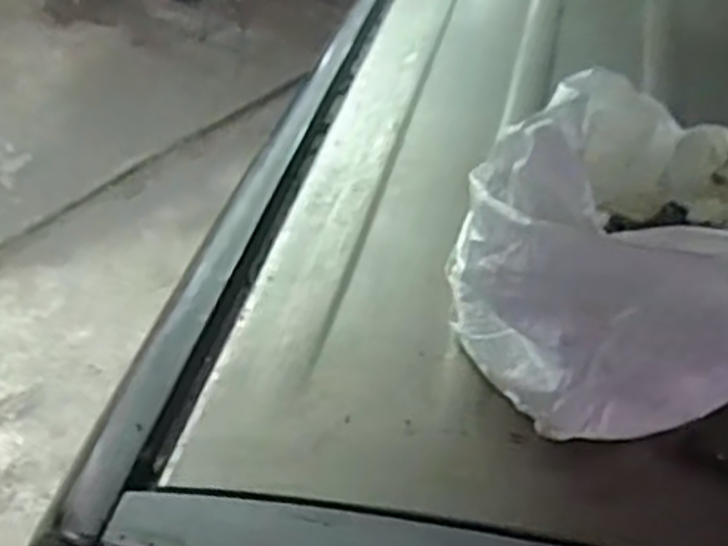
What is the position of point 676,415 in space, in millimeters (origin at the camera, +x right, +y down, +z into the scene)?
(295, 136, 887)

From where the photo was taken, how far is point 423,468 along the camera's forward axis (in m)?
0.893

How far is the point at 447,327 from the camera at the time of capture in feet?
3.427

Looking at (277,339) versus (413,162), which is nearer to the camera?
(277,339)

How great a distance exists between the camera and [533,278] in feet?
2.785

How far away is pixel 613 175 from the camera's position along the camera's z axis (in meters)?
1.016

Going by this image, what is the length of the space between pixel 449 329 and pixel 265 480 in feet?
0.910

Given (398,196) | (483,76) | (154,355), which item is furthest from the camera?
(483,76)

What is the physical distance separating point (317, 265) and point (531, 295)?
38.6 cm

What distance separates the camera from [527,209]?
0.853m

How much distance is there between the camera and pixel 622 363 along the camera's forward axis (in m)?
0.837

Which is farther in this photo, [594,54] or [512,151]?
[594,54]

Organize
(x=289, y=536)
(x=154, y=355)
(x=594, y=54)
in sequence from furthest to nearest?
(x=594, y=54), (x=154, y=355), (x=289, y=536)

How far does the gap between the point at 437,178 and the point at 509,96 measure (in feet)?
1.378

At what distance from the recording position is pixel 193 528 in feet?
2.771

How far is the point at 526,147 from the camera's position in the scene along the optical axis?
0.874m

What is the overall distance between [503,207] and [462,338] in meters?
0.178

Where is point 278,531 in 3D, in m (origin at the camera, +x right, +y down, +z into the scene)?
(-0.078, 0.237, 0.822)

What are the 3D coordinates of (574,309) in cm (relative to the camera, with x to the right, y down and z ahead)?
(18.8, 3.5, 84.4)

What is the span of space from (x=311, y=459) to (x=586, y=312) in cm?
30.6

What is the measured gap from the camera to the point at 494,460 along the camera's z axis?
90.0cm

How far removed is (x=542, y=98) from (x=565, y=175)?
3.068 ft

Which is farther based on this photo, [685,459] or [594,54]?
[594,54]
